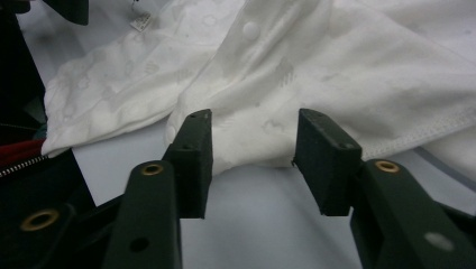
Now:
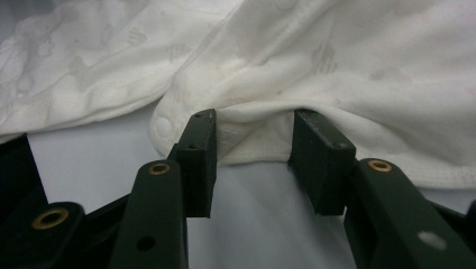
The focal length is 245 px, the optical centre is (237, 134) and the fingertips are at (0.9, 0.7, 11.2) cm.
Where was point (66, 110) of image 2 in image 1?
[103, 126]
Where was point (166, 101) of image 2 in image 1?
[173, 113]
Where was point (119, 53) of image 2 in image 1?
[139, 80]
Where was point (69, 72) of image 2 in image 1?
[102, 98]
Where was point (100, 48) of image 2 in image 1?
[124, 79]
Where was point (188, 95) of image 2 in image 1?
[186, 108]
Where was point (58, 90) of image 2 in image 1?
[96, 112]
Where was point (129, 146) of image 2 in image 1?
[151, 150]
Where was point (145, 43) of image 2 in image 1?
[158, 71]
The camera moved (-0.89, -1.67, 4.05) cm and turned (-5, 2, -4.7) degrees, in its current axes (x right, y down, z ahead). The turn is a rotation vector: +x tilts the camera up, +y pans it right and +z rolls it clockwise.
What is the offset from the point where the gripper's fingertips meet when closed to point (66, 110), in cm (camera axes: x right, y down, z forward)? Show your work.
Same point in image 1: (103, 126)
Lens distortion: small
Without the rotation = (103, 126) rotated by (5, -2, 4.7) degrees = (92, 92)
Parallax in x = 92 - 66 = 26 px
Pixels from centre = 92 - 237 = -145 px
Depth = (focal length * move right - pixels from centre * move ahead) / parallax = (245 * (-0.89) - (-145) * 4.05) / 26 = (-218.05 - (-587.25)) / 26 = 369.2 / 26 = 14.2 cm
Right of the camera = (x - centre x) * depth / focal length = (66 - 237) * 14.2 / 245 = -9.9 cm
Down from the camera = (y - centre y) * depth / focal length = (110 - 134) * 14.2 / 245 = -1.4 cm
From the fingertips = (right, down, depth) - fingertips = (-9.9, -1.4, 14.2) - (0.9, 0.7, 11.2) = (-10.8, -2.1, 3.0) cm
Is that point where the fingertips would close? no
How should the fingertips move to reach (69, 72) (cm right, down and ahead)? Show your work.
Same point in image 1: (102, 98)
Lens distortion: small
Without the rotation = (102, 98) rotated by (5, -2, 4.7) degrees = (92, 63)
Parallax in x = 92 - 69 = 23 px
Pixels from centre = 92 - 237 = -145 px
Depth = (focal length * move right - pixels from centre * move ahead) / parallax = (245 * (-0.89) - (-145) * 4.05) / 23 = (-218.05 - (-587.25)) / 23 = 369.2 / 23 = 16.1 cm
Right of the camera = (x - centre x) * depth / focal length = (69 - 237) * 16.1 / 245 = -11.0 cm
Down from the camera = (y - centre y) * depth / focal length = (72 - 134) * 16.1 / 245 = -4.1 cm
From the fingertips = (right, down, depth) - fingertips = (-11.0, -4.1, 16.1) - (0.9, 0.7, 11.2) = (-11.9, -4.8, 4.9) cm
Is that point where the fingertips would close? no
